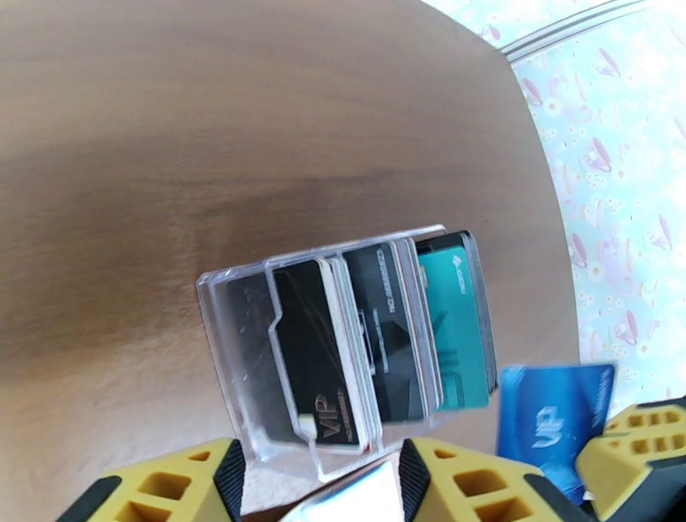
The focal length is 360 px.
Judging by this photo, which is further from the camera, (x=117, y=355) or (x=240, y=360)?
(x=240, y=360)

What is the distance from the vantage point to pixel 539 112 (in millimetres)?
549

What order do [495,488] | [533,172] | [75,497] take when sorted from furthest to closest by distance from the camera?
[533,172], [75,497], [495,488]

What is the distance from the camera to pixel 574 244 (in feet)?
1.823

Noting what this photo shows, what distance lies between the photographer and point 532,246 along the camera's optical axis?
400mm

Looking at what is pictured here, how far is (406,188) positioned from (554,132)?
500 mm

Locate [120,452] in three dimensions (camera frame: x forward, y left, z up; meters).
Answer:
(0.133, 0.098, -0.087)

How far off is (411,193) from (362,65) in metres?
0.115

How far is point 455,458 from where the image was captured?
72 millimetres

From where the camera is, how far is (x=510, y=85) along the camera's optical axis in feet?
1.548

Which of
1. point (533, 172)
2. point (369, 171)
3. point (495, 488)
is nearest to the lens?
point (495, 488)

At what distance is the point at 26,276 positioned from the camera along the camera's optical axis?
0.119 m

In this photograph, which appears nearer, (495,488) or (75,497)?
(495,488)

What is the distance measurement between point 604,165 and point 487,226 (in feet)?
1.299

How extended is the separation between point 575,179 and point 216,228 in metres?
0.643

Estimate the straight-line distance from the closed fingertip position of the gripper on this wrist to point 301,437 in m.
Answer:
0.075

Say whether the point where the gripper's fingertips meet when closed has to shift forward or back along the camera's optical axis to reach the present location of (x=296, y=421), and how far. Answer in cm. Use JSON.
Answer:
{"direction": "forward", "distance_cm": 6.6}

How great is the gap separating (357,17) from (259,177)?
0.675 feet

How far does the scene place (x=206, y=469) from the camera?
6.9 cm

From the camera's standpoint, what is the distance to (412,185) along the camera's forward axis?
27.1 centimetres

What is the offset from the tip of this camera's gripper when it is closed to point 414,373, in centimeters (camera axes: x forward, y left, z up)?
(6.4, -3.7, 0.2)

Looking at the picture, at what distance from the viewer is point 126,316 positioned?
14.8 cm

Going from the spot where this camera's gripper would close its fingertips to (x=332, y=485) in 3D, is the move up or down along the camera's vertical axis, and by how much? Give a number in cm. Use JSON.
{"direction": "down", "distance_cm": 8.6}

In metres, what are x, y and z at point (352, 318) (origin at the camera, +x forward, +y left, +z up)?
(0.151, -0.011, -0.020)

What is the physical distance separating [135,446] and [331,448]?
95 millimetres

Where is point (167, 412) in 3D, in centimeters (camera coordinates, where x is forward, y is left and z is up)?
(15.2, 7.6, -6.8)

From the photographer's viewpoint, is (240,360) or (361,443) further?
(240,360)
